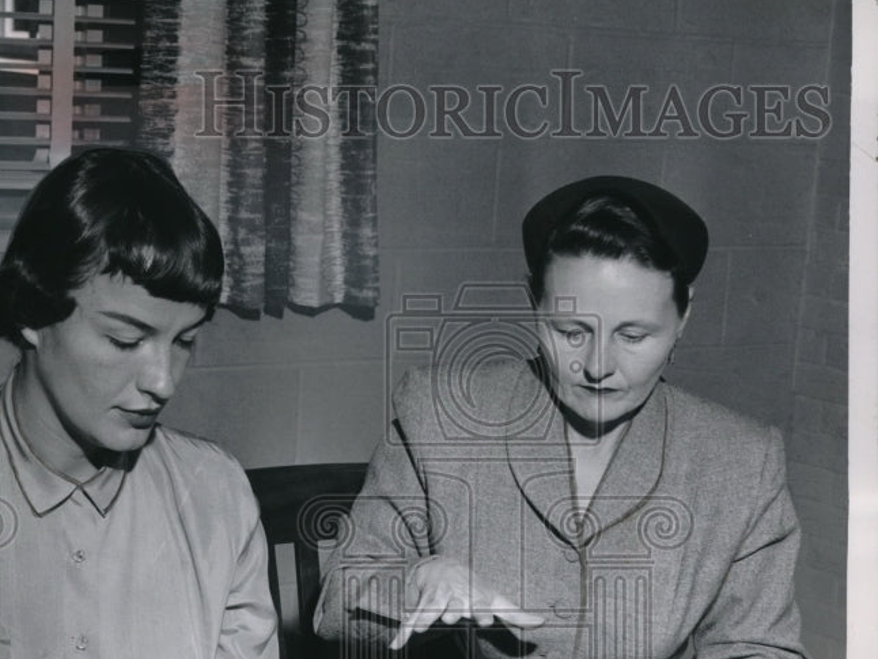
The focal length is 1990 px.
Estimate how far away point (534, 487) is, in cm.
192.7
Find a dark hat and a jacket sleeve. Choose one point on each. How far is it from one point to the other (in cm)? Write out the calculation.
Dark hat: at (639, 200), depth ≈ 188.8 cm
Jacket sleeve: at (757, 614), depth ≈ 195.3 cm
Offset across the image ≈ 41.6 cm
Depth offset = 195.3 - 188.8 = 6.5 cm
Straight-line distance = sqrt(offset across the image^2 + depth offset^2) = sqrt(41.6^2 + 6.5^2) = 42.1 cm
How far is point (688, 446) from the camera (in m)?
1.94
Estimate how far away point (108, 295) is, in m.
1.83
